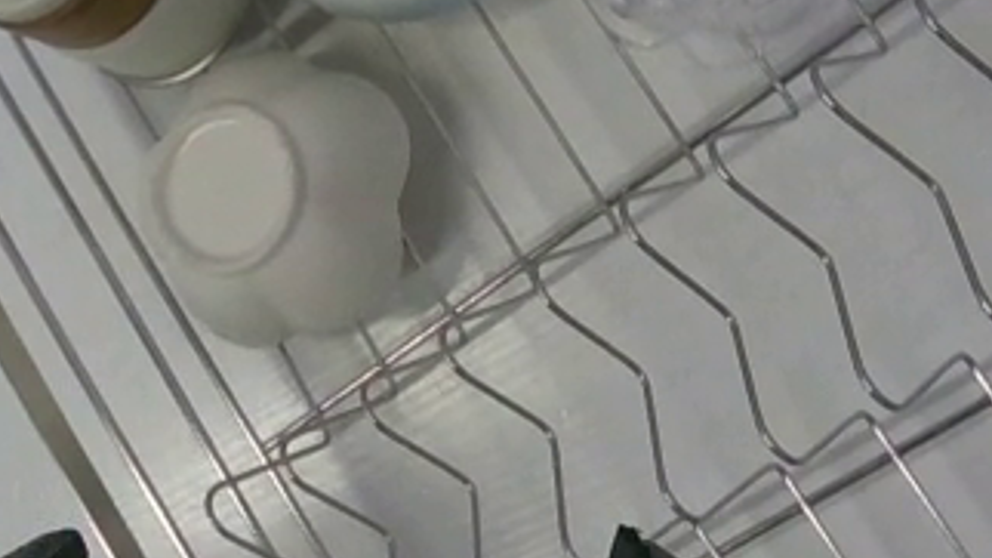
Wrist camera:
Would a gripper entering from the right border of the photo reach the dish rack near (925, 309) sooner than one entering from the left border? Yes
Is the pixel column number of the white bowl near (269, 211) higher than that of the image's centre column? No
